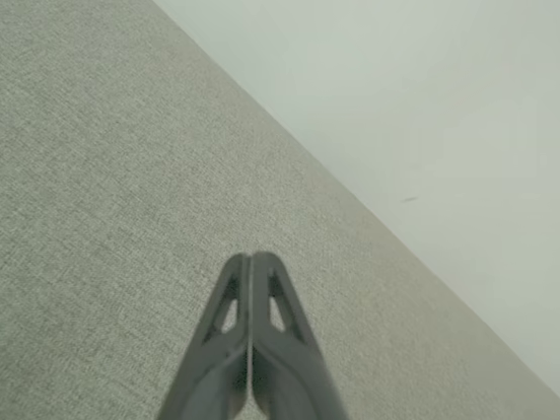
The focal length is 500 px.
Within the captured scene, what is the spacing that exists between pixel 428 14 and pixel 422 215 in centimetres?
25.9

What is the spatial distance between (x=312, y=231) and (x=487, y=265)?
1.544 ft

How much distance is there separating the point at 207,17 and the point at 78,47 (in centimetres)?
34.0

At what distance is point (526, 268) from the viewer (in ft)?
2.38

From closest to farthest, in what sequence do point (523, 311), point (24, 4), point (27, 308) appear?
point (27, 308) < point (24, 4) < point (523, 311)

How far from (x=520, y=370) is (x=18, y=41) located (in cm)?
59.5

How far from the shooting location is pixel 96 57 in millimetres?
292

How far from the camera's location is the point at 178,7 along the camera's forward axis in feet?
1.95

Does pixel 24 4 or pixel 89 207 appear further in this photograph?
pixel 24 4

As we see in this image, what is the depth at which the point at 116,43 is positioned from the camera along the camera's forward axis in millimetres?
322

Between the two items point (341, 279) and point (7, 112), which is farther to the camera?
point (341, 279)

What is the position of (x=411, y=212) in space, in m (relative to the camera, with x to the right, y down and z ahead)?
(0.183, 0.005, 0.698)

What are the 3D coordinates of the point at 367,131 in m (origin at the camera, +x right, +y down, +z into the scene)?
(0.113, -0.100, 0.649)

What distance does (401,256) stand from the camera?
486 millimetres

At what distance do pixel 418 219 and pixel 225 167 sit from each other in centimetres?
45.1

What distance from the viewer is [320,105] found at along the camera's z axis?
638 mm

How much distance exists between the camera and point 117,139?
0.26 meters

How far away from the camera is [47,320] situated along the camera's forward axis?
171 millimetres

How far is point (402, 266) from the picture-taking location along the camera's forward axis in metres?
0.47

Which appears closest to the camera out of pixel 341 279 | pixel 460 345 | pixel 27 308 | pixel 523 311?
pixel 27 308

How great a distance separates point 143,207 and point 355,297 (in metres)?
0.17

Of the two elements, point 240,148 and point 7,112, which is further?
point 240,148

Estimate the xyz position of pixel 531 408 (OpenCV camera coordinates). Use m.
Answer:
(0.264, 0.208, 0.509)
